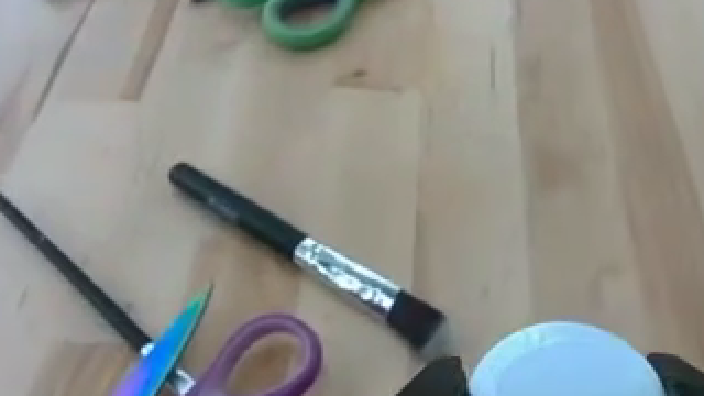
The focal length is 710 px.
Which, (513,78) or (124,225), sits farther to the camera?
(513,78)

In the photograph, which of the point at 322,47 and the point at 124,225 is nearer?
the point at 124,225

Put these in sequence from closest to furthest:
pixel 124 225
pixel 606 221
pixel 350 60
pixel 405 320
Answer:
pixel 405 320
pixel 606 221
pixel 124 225
pixel 350 60

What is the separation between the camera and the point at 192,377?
25.8cm

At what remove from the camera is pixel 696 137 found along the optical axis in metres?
0.313

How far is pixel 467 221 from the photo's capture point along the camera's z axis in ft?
0.963

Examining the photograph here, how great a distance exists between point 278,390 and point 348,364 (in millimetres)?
29

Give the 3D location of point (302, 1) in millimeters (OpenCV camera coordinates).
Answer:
(-23, -102, 393)

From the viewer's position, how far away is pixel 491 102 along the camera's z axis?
0.340 m

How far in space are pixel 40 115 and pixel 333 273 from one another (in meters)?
0.168

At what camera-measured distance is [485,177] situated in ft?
1.015

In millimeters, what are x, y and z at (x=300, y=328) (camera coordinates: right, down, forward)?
(-17, 46, 255)

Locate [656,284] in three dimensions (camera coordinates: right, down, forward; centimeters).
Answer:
(12.0, 3.4, 26.4)

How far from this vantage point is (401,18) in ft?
1.270

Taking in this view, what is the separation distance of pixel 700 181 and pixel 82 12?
0.321 meters

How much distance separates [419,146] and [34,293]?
16.3 centimetres

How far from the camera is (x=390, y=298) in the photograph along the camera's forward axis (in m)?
0.262

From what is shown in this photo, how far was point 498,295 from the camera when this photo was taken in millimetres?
268

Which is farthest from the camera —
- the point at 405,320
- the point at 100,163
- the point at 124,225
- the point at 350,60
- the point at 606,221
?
the point at 350,60

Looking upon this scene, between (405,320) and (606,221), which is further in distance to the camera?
(606,221)

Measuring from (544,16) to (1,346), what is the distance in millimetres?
292

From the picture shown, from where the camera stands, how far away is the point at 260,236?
0.290 meters

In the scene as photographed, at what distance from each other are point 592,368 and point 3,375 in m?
0.239
